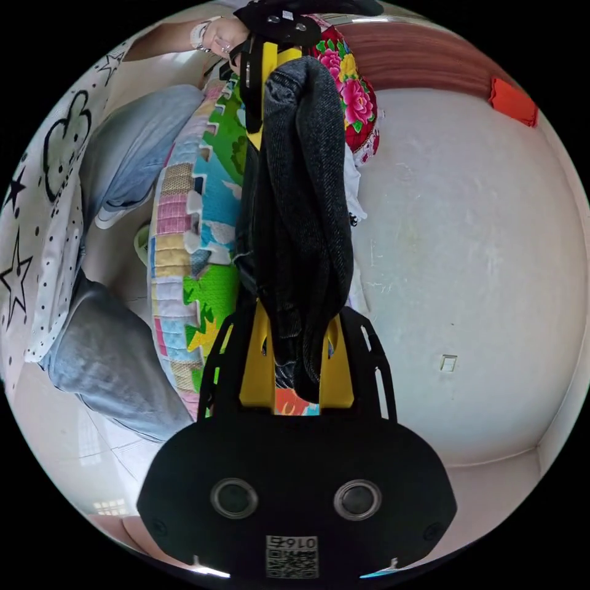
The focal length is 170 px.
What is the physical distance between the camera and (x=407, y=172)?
738 millimetres

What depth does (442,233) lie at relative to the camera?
0.709m

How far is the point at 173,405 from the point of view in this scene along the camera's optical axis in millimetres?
288

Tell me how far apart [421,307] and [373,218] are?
1.918 ft

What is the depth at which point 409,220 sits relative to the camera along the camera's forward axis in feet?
2.630

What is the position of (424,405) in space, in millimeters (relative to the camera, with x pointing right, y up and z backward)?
(849, -700, -835)

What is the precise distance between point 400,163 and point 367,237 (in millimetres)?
540

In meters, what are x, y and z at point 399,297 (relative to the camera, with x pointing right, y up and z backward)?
(0.589, 0.015, -0.895)

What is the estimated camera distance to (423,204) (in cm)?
73.7

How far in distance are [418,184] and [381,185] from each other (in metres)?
0.228

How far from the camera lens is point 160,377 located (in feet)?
0.955

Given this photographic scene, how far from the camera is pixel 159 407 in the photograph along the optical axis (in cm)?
26.2

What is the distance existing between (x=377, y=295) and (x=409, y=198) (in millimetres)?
617

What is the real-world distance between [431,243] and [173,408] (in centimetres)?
125.3

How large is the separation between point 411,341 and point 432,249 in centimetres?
53.7

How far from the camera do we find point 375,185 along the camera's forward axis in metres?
0.856

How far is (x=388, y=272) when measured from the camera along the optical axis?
915 millimetres

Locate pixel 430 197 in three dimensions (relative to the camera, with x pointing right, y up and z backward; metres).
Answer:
(0.756, 0.579, -0.704)
